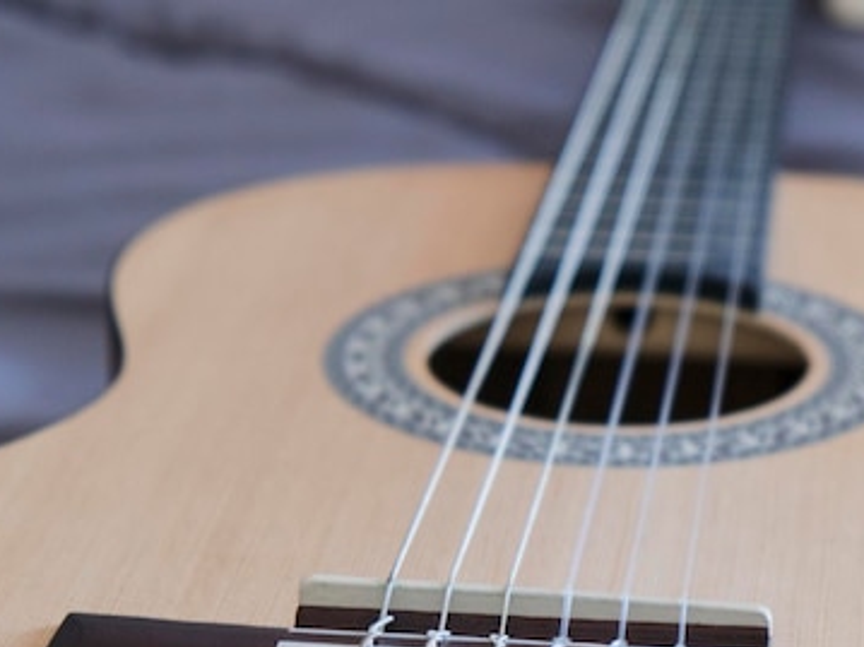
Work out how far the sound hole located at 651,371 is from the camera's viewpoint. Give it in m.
0.719 metres
